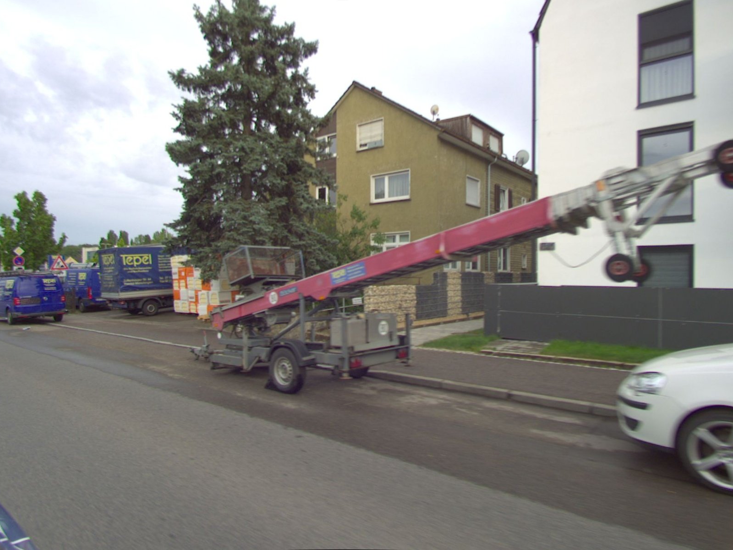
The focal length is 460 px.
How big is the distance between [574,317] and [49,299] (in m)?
19.2

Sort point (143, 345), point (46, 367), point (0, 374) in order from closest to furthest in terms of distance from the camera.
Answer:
point (0, 374)
point (46, 367)
point (143, 345)

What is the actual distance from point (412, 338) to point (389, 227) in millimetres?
15192

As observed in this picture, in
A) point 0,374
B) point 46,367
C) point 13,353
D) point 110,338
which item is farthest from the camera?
point 110,338

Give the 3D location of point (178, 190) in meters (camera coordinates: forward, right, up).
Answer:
(14.32, -5.98, 2.61)

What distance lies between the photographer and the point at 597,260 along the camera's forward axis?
12109 millimetres

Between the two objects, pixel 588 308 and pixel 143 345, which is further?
pixel 143 345

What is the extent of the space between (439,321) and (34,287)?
1593 cm

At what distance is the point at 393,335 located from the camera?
21.4 feet

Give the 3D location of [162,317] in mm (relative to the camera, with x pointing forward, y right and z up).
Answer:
(20206, -9164, -1870)

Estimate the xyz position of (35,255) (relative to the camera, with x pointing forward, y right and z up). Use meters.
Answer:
(38.15, -28.48, 1.67)

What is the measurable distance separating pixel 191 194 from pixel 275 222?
2611mm

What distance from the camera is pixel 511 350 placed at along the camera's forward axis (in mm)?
8793

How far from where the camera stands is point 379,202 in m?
22.2

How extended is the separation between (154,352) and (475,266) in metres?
16.9

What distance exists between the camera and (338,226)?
69.0 feet

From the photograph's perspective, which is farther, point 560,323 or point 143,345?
point 143,345

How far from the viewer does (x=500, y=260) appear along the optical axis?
25943 mm

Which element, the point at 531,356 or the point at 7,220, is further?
the point at 7,220

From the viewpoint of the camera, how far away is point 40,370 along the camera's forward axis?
8234 mm

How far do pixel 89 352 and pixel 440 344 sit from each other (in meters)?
8.25

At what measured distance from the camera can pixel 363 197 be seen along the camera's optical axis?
22618 millimetres

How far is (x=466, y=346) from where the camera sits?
946 centimetres
